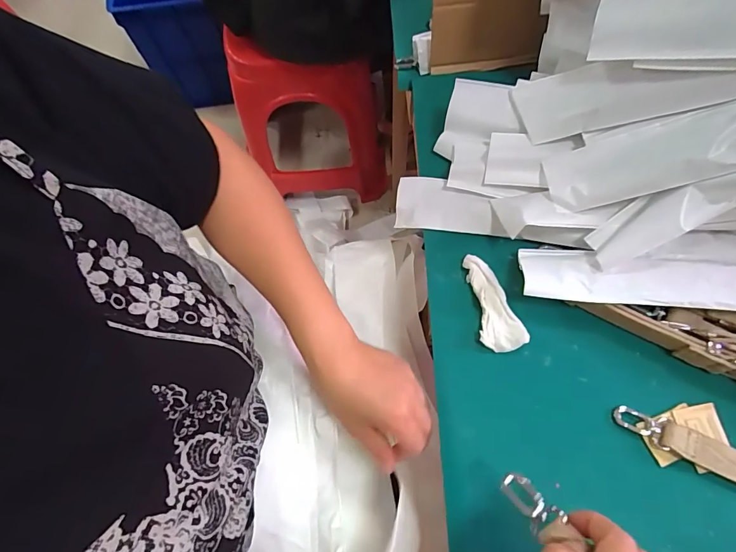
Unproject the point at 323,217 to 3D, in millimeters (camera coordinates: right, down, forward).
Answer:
(-137, -182, 1270)

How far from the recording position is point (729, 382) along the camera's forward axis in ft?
1.167

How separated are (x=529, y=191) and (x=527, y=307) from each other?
0.112 metres

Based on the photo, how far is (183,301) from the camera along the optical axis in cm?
24.1

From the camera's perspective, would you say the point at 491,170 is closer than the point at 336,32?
Yes

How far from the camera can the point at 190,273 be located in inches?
10.28

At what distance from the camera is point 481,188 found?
412 millimetres

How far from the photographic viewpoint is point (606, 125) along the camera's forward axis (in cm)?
36.2

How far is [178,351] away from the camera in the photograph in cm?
22.9

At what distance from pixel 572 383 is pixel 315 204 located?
1.030 meters

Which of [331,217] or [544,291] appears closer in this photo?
[544,291]

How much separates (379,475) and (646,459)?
250 millimetres

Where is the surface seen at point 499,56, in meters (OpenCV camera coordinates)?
(0.159, -0.266, 0.497)

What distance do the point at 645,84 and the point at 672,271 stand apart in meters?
0.160

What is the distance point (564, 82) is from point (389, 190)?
949mm

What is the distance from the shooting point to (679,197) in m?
0.338

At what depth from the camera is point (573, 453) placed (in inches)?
13.38

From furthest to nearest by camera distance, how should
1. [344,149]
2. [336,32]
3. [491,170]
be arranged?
1. [344,149]
2. [336,32]
3. [491,170]

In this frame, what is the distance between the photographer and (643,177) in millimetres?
342

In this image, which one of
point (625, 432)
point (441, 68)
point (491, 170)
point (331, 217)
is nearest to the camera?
point (625, 432)

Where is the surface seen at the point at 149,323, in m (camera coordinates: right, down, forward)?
(-0.119, 0.026, 0.222)

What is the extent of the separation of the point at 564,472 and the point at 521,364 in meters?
0.090

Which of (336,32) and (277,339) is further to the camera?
(336,32)
